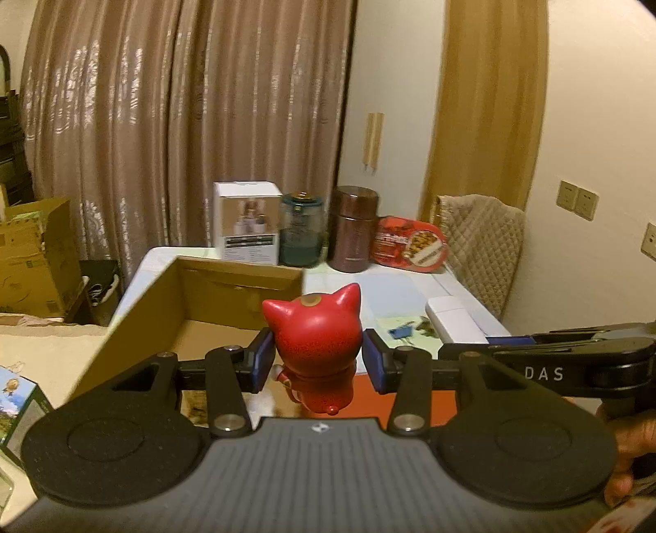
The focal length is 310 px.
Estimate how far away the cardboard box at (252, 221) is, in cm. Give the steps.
Real span ≈ 14.2 cm
Edge pixels: (214, 220), (279, 223)
Span in pixels = sqrt((279 - 214)^2 + (223 - 220)^2) = 65 px
Distance = focal length * real span / span in pixels = 310 * 14.2 / 65 = 67.7 cm
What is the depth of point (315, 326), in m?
0.135
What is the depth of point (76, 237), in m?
1.355
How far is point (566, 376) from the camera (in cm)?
9.3
